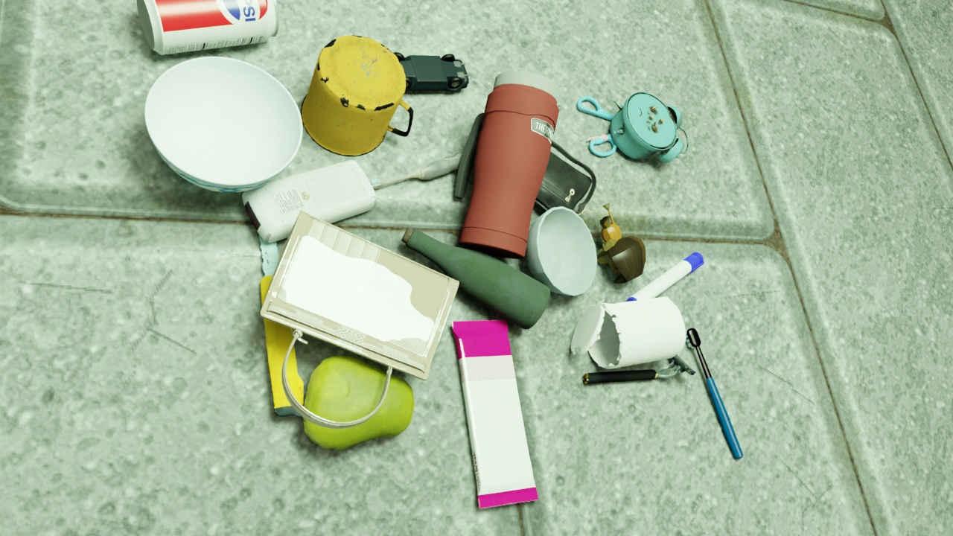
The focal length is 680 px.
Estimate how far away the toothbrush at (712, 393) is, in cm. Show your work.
Edge pixels: (689, 328), (738, 459)
True span across the line of sight ≈ 17.4 cm
Apparent span = √((738 - 689)² + (459 - 328)²) = 140 px
Distance from the camera = focal length · true span / apparent span = 680 · 17.4 / 140 = 84.5 cm
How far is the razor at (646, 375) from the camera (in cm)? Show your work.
Edge pixels: (582, 382), (688, 365)
True span across the line of sight ≈ 12.8 cm
Apparent span = √((688 - 582)² + (382 - 365)²) = 107 px
Distance from the camera = focal length · true span / apparent span = 680 · 12.8 / 107 = 81.3 cm
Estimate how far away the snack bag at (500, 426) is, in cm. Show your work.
Edge pixels: (480, 320), (508, 504)
True span across the line of sight ≈ 19.9 cm
Apparent span = √((508 - 480)² + (504 - 320)²) = 186 px
Distance from the camera = focal length · true span / apparent span = 680 · 19.9 / 186 = 72.8 cm
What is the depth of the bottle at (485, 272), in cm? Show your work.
Edge pixels: (407, 228), (543, 313)
True span across the line of sight ≈ 17.8 cm
Apparent span = √((543 - 407)² + (313 - 228)²) = 160 px
Distance from the camera = focal length · true span / apparent span = 680 · 17.8 / 160 = 75.7 cm
